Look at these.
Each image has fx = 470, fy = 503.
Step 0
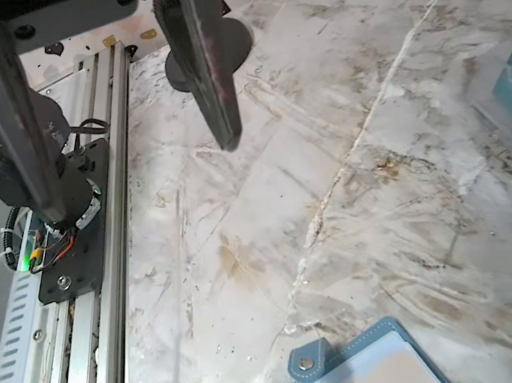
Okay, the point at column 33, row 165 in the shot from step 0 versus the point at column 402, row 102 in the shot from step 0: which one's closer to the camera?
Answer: the point at column 33, row 165 in the shot from step 0
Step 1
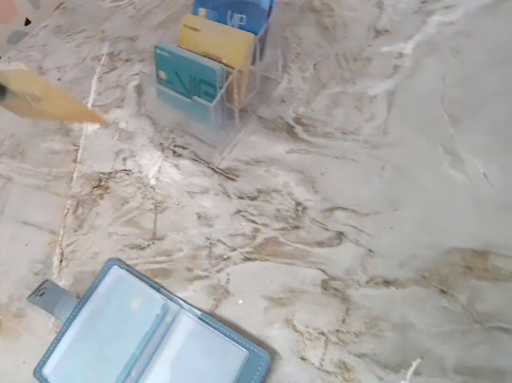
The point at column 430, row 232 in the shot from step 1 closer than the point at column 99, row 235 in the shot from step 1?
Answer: yep
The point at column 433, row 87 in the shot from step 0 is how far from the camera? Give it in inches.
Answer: approx. 17.1 inches
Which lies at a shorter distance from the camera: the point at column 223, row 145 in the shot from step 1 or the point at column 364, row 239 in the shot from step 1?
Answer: the point at column 364, row 239 in the shot from step 1
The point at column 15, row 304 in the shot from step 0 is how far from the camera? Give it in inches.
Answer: approx. 17.7 inches
